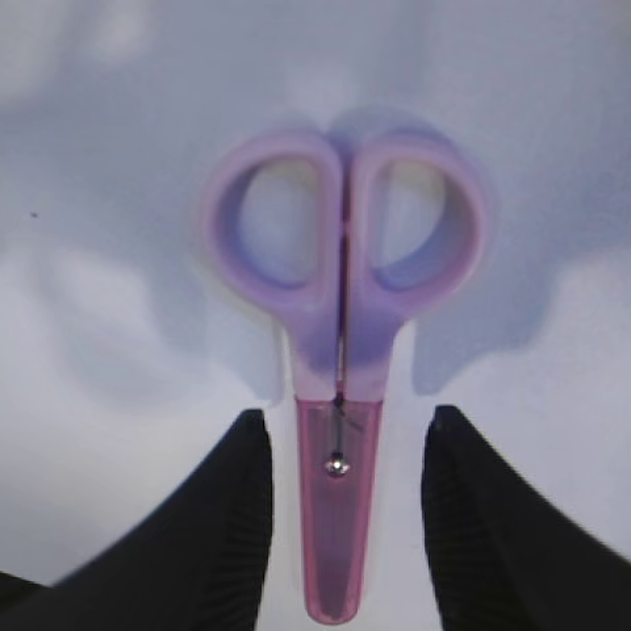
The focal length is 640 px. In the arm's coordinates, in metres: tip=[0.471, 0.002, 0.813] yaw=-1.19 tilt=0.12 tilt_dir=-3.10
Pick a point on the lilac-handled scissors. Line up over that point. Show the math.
Lilac-handled scissors: pixel (346, 316)
Spot straight below the gripper: (345, 377)
Offset right in the image ≈ 0.000 m
Offset up in the image ≈ 0.013 m
Image right, in the arm's axes = (cos(yaw), sin(yaw)) = (cos(-1.19), sin(-1.19)) = (0.372, -0.928)
Image up, in the arm's axes = (-sin(yaw), cos(yaw)) = (0.928, 0.372)
Move = offset right × image right + offset up × image up = 0.000 × (0.372, -0.928) + 0.013 × (0.928, 0.372) = (0.012, 0.005) m
New position = tip + move = (0.471, 0.002) + (0.012, 0.005) = (0.483, 0.007) m
Distance to move = √(0.012² + 0.005²) = 0.013 m
Lined up before moving (within 0.02 m)? 0.013 < 0.02, so yes
